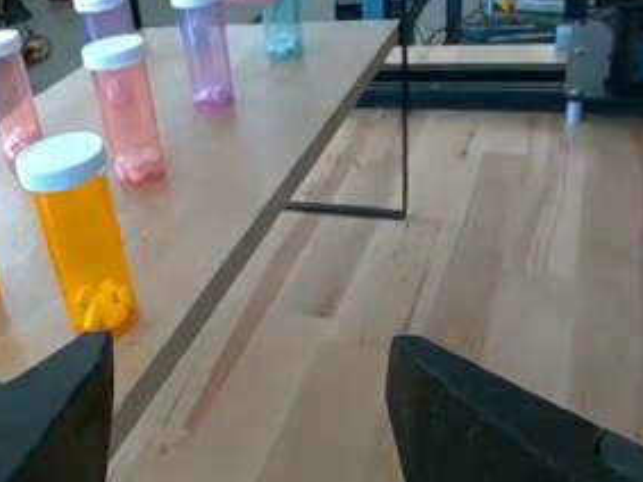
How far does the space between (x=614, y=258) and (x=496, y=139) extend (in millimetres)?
195

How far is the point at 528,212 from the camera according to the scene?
565mm

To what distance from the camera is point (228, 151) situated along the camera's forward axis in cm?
34.6

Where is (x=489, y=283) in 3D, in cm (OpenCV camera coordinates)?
(10.5, 2.7, 49.5)

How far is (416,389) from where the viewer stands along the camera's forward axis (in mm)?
98

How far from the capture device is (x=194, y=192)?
12.40 inches

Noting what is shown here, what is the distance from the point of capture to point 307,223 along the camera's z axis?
577mm

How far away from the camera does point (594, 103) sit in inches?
26.85

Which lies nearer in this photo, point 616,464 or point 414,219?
point 616,464

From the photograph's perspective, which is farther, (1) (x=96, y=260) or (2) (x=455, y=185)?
(2) (x=455, y=185)

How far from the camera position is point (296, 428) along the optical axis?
0.396 meters

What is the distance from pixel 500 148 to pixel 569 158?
0.054 m

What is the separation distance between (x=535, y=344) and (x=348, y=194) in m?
0.217

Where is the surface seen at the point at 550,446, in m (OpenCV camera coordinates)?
(0.022, 0.020, 0.076)

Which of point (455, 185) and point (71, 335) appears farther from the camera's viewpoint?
point (455, 185)

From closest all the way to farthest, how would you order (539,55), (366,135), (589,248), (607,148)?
(589,248) < (607,148) < (366,135) < (539,55)

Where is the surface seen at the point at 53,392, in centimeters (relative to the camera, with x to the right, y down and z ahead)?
(-3.0, 1.7, 7.8)

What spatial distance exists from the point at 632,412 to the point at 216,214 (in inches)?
9.43

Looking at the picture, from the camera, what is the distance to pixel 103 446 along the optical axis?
0.297 ft

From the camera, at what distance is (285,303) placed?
1.615 feet

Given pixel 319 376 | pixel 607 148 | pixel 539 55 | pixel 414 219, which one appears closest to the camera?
pixel 319 376

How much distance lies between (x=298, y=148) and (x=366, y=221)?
0.764 ft

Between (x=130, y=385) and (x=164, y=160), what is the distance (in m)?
0.155
